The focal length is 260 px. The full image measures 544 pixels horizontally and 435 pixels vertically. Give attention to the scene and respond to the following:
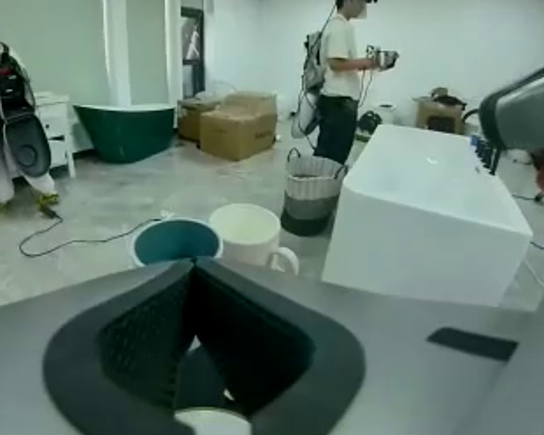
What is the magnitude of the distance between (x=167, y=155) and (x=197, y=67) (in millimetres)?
2078

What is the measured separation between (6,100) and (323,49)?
2217 millimetres

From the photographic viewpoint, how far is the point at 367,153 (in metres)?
1.52

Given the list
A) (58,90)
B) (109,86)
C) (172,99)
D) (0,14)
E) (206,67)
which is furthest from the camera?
(206,67)

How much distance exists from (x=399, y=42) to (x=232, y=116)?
3.02 metres

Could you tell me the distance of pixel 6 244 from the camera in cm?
115.7

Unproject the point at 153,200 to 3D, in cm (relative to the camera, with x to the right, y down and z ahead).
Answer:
(-89.2, -9.6, 191.1)

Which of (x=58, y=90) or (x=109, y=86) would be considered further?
(x=109, y=86)

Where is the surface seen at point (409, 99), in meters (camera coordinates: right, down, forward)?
(2.258, -1.684, 3.905)

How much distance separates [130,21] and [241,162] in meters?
2.25

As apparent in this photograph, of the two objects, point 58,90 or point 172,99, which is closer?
point 58,90

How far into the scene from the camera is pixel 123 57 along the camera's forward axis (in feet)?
7.71

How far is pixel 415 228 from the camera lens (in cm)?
107.0

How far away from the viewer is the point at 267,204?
6.892ft

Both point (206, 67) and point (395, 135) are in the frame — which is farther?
point (206, 67)

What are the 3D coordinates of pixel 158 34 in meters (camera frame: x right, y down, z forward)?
(-1.421, -2.433, 2.729)

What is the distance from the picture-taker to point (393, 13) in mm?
3316

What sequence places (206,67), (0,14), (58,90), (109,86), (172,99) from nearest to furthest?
(0,14)
(58,90)
(109,86)
(172,99)
(206,67)

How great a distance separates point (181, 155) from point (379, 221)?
90.33 inches

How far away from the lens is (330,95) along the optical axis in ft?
5.72

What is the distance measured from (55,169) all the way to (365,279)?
2764 mm

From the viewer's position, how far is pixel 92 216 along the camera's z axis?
1600 millimetres

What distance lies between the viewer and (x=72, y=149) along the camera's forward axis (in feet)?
7.28
